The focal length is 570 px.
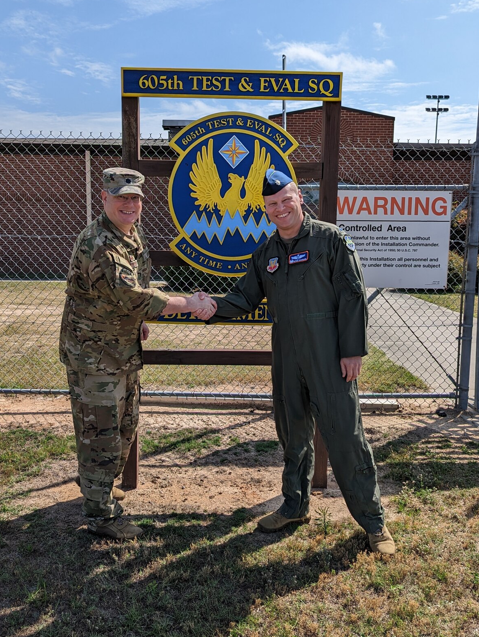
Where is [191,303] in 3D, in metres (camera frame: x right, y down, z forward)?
(-0.28, -0.09, 3.30)

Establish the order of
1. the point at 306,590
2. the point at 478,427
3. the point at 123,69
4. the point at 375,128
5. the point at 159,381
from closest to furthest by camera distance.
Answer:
the point at 306,590 → the point at 123,69 → the point at 478,427 → the point at 159,381 → the point at 375,128

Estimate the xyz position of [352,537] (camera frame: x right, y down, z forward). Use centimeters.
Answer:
(66, 127, 337)

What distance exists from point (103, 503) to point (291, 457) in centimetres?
114

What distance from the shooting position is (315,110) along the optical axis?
2124 cm

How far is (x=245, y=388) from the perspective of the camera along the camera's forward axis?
6419 millimetres

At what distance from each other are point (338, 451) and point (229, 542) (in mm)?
858

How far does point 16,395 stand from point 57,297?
850 cm

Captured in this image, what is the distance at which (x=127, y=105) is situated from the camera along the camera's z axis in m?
3.78

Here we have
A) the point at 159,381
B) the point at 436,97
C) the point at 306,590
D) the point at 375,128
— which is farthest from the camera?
the point at 436,97

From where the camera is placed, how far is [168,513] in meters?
3.69

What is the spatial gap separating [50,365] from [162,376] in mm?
1471

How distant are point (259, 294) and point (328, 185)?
38.2 inches

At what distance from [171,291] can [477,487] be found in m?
8.64

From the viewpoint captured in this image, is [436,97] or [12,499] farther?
[436,97]

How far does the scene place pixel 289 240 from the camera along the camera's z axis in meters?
3.20

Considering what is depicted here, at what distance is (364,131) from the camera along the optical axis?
2153 centimetres

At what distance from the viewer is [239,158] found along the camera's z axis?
150 inches

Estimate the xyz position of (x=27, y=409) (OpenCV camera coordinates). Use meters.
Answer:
(-2.06, 0.89, 5.51)

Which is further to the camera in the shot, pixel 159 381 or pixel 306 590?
pixel 159 381

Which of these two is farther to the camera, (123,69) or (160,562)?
(123,69)

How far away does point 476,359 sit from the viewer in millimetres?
5475

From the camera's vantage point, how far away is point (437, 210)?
209 inches
